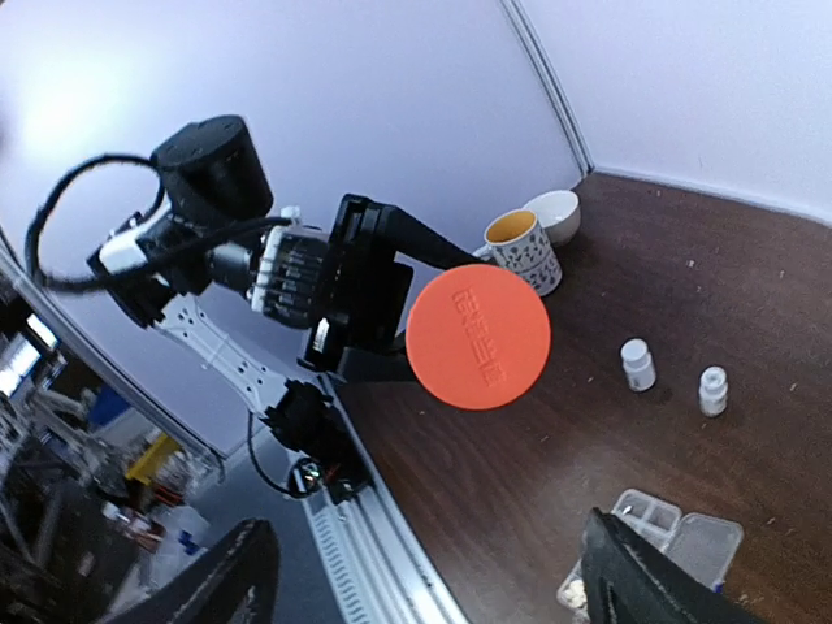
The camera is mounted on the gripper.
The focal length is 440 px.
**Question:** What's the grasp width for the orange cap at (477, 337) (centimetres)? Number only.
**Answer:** 5.0

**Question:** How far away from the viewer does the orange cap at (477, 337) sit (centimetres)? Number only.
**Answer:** 15.0

